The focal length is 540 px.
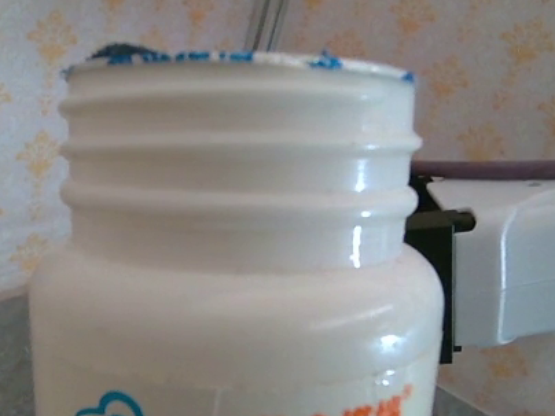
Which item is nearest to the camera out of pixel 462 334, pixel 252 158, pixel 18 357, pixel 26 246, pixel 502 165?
pixel 252 158

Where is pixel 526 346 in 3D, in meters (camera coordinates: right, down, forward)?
(0.317, 0.178, 0.708)

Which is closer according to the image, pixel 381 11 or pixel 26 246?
pixel 26 246

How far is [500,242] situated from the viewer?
0.194 metres

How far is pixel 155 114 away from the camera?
0.050 meters

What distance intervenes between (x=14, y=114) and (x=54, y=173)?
0.310ft

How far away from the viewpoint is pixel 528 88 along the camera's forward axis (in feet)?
2.207

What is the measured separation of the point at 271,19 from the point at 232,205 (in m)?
0.794

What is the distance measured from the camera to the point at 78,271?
0.052m

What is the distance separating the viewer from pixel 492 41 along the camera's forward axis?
0.684 metres

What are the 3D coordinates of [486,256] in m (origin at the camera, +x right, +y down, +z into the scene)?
(0.072, 0.017, 0.194)

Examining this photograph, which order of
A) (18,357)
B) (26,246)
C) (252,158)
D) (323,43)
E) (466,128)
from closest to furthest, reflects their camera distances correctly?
(252,158) < (18,357) < (26,246) < (466,128) < (323,43)

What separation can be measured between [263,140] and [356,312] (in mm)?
18

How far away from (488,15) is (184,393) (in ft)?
2.390

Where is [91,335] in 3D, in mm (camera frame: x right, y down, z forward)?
(-17, 12, 48)

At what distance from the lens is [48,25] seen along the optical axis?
0.533m

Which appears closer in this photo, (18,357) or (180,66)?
(180,66)

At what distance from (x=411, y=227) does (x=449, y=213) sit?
1.9 cm

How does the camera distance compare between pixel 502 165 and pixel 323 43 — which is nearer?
pixel 502 165

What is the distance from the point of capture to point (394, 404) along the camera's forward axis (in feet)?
0.172

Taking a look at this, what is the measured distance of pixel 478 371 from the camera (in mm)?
739

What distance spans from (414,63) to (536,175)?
1.760 feet

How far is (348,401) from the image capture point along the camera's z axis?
4.9 cm
